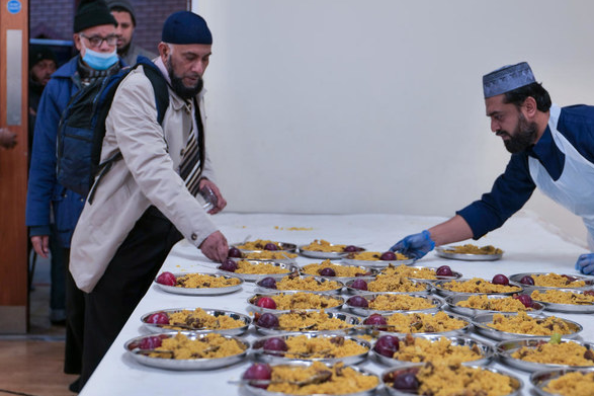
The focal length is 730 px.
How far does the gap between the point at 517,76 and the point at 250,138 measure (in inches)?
100

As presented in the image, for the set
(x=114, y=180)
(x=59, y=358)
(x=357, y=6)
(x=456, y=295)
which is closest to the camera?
(x=456, y=295)

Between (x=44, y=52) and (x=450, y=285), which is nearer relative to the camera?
(x=450, y=285)

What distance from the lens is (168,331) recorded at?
1587mm

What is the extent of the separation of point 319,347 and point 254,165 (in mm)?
3673

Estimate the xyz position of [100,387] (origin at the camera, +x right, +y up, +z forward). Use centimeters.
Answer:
(-35, -34, 132)

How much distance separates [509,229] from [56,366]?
2.70 m

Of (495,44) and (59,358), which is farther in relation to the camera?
(495,44)

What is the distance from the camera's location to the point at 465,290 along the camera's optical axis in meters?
2.12

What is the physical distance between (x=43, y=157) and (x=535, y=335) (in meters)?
2.57

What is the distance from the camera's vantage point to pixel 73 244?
8.49 ft

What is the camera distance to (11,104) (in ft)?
14.7

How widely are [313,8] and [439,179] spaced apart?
1472 mm

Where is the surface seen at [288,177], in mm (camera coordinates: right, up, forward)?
(-56, 141, 5067)

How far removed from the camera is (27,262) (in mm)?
4561

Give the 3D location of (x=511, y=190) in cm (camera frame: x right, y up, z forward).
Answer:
(93, 3, 314)

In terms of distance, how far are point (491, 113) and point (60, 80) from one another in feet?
6.75

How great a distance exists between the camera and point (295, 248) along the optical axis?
3.08m

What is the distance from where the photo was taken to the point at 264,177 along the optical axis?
5.06 metres

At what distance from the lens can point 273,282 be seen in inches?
82.8

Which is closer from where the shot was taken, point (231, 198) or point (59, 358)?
point (59, 358)

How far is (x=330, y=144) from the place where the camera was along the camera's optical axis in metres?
5.04

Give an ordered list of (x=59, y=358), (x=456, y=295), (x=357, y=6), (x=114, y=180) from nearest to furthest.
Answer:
(x=456, y=295), (x=114, y=180), (x=59, y=358), (x=357, y=6)
